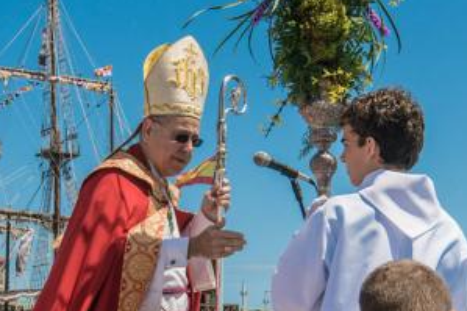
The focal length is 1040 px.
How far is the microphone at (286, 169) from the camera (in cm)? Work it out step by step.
Edges: (252, 156), (315, 183)
Real size across the view ~ 33.5 cm
Size in the image = sqrt((315 - 252)**2 + (183 - 156)**2) = 69 px
Distance from the camera = focal length * real size / size in the image = 1040 * 33.5 / 69 = 504.9 cm
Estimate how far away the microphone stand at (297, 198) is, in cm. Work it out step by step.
Edges: (292, 177), (305, 218)
Real size across the view ~ 21.6 cm
Size in the image = sqrt((305 - 292)**2 + (218 - 177)**2) = 43 px
Distance from the camera = focal length * real size / size in the image = 1040 * 21.6 / 43 = 522.4 cm
